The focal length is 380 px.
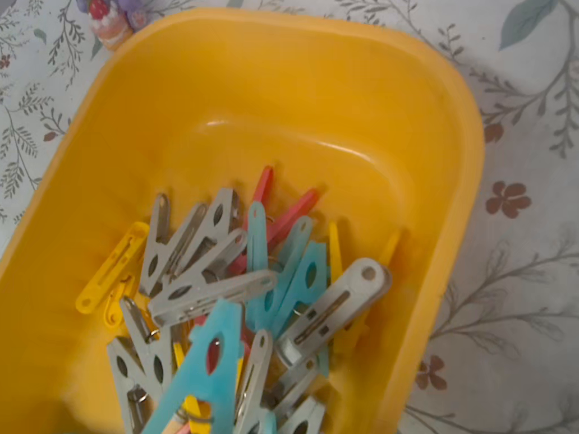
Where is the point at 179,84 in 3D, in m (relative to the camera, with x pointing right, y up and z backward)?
(-0.059, 0.065, -0.198)

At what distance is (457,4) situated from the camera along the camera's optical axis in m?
0.228

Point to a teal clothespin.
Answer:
(215,359)

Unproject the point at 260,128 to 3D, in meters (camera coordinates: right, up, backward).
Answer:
(-0.018, 0.046, -0.217)

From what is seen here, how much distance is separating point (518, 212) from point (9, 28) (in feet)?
1.301

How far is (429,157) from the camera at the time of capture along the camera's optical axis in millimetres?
165

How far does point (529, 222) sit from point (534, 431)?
7.9cm

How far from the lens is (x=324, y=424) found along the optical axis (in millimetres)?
165

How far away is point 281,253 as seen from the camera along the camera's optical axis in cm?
18.8

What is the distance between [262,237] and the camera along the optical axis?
18.5 centimetres

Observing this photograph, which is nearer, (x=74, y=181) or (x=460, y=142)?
(x=460, y=142)

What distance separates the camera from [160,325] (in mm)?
166

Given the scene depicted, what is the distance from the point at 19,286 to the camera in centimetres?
15.2

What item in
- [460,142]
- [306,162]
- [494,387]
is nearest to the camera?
[460,142]

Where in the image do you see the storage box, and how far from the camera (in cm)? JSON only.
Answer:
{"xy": [269, 110], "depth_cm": 20.8}

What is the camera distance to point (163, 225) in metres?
0.204

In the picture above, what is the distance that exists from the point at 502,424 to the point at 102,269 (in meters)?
0.189

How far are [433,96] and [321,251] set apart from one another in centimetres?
7.2

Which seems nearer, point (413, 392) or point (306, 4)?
point (413, 392)
